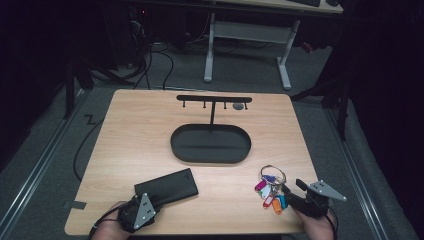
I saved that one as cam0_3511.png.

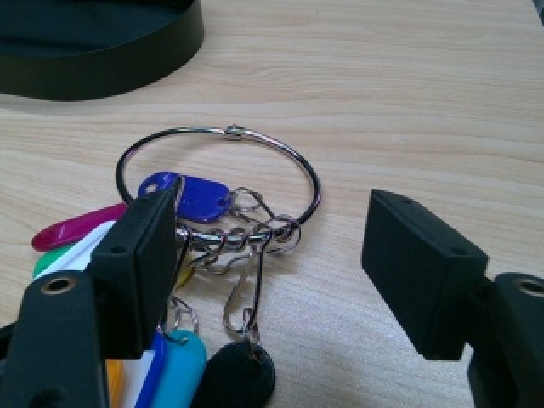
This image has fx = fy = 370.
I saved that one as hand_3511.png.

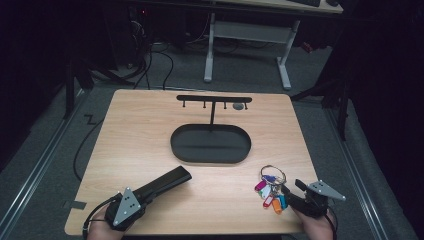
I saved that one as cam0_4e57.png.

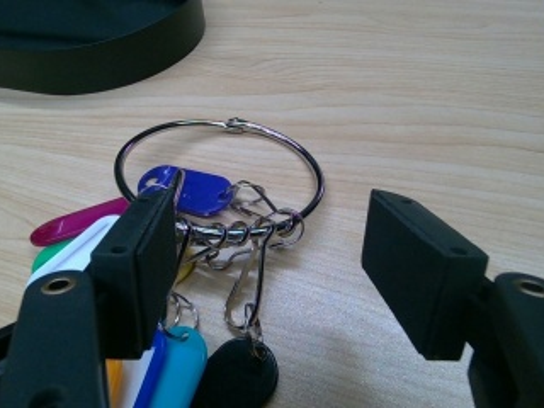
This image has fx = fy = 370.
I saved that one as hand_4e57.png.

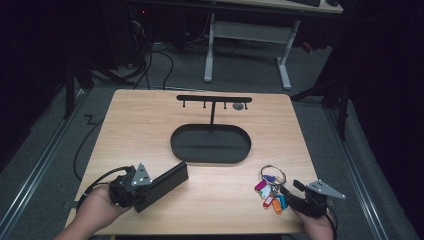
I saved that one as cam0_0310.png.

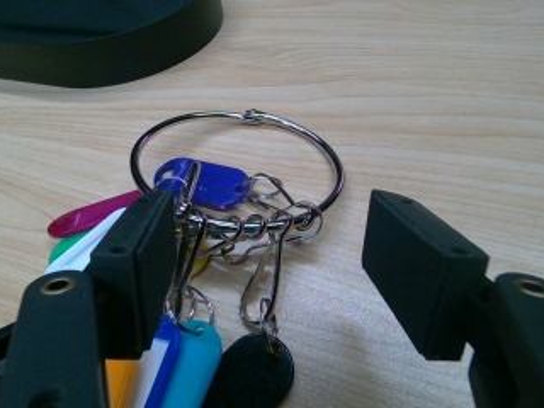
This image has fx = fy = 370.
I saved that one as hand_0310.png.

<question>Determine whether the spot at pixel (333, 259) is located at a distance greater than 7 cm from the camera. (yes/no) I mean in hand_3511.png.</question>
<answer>Yes.</answer>
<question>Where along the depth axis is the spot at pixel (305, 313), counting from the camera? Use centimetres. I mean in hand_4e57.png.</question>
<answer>12.8 cm.</answer>
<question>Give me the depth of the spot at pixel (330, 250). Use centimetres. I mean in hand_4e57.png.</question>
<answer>14.5 cm.</answer>
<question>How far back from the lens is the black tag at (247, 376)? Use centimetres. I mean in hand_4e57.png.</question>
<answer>11.1 cm.</answer>
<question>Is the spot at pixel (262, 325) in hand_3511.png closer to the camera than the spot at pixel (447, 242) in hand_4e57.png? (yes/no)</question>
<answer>No.</answer>
